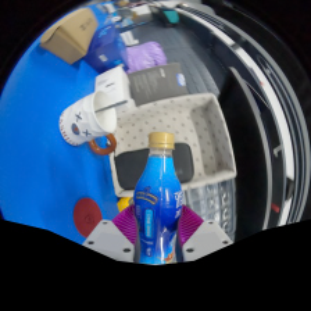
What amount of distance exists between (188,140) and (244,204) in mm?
363

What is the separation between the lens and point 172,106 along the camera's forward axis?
0.347 meters

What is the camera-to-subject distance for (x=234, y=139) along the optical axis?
16.96 inches

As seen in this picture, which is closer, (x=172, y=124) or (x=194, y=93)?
(x=172, y=124)

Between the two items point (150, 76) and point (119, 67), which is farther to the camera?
point (150, 76)

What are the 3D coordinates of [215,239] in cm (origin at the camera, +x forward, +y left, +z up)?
(6.3, -4.3, -6.1)

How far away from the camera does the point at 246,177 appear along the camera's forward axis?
1.170 feet

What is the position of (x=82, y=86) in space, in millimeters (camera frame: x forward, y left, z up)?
(236, 194, 180)

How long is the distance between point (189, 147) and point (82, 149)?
0.862 ft

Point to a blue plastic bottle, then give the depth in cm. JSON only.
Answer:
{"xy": [157, 206], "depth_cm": 9.8}

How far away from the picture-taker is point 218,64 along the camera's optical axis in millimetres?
563

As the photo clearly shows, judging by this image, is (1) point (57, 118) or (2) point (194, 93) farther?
(2) point (194, 93)

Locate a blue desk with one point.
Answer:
[49, 132]

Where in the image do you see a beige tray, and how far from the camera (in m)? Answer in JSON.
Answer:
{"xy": [182, 133], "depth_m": 0.389}

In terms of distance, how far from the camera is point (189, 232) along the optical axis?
79 millimetres

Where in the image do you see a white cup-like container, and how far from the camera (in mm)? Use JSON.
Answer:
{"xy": [86, 118], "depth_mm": 154}

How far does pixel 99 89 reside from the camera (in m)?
0.295

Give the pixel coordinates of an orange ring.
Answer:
[103,142]

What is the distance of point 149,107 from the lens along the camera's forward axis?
1.098 ft

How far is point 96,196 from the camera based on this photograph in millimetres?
245

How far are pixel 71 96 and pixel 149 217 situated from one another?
0.282m

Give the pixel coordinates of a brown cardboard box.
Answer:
[66,37]

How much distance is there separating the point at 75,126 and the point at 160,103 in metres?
0.243
